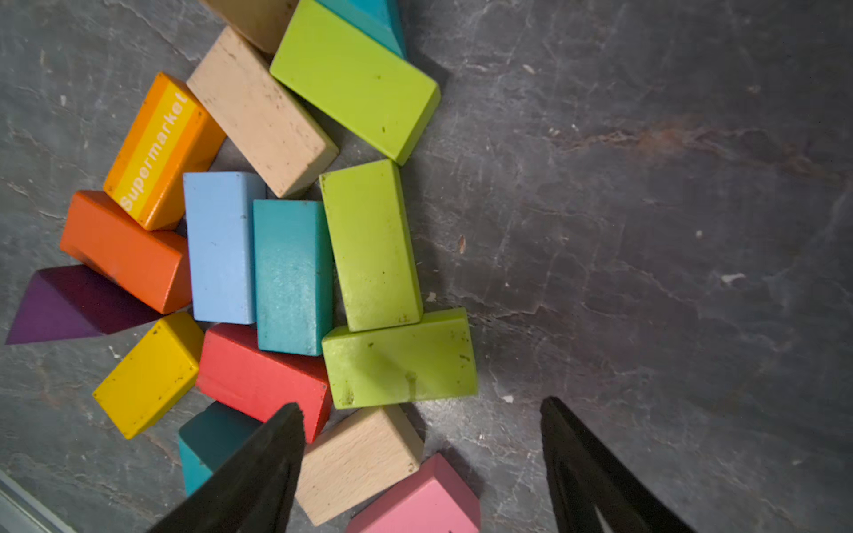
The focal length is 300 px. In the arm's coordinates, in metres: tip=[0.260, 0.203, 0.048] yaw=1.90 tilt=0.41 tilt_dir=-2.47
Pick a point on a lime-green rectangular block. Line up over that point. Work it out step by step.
Lime-green rectangular block: pixel (399, 358)
Spot straight below the gripper: (430, 389)
Error right in the picture ≈ -0.013 m
Error up in the picture ≈ 0.012 m
Picture right, in the arm's axes = (cos(yaw), sin(yaw)) = (cos(1.90), sin(1.90)) = (-0.323, 0.946)
Picture up, in the arm's axes = (-sin(yaw), cos(yaw)) = (-0.946, -0.323)
Move = error right · picture right + error up · picture up = -0.013 · (-0.323, 0.946) + 0.012 · (-0.946, -0.323) = (-0.007, -0.016) m
Target = tip + move = (0.260, 0.203) + (-0.007, -0.016) = (0.253, 0.187) m
Distance to move = √((-0.007)² + (-0.016)²) = 0.017 m
Lined up to begin with (within 0.02 m)? 0.017 < 0.02, so yes
